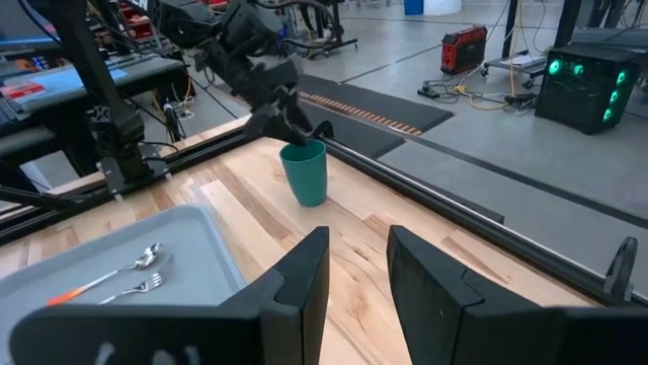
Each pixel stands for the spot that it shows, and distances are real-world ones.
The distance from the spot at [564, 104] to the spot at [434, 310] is 369.0 centimeters.
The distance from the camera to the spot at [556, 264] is 41.1 centimeters.
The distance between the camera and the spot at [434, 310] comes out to 6.8 centimeters.
